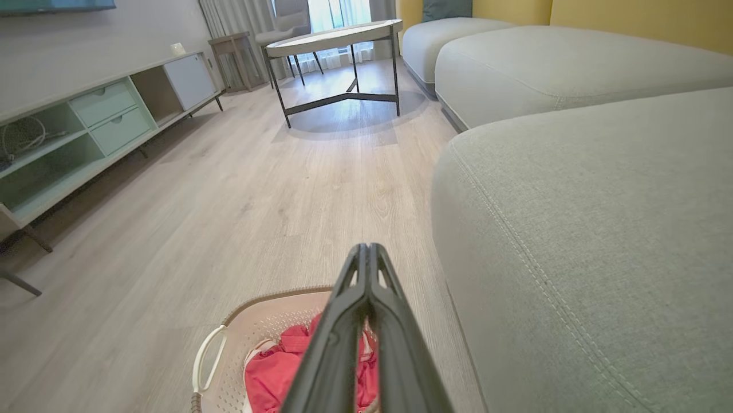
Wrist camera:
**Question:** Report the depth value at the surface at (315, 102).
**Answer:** 187.1 cm.

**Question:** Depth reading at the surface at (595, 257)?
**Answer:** 24.8 cm.

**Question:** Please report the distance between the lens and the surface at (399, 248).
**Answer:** 79.0 cm.

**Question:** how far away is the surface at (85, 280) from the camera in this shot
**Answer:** 94.7 cm.

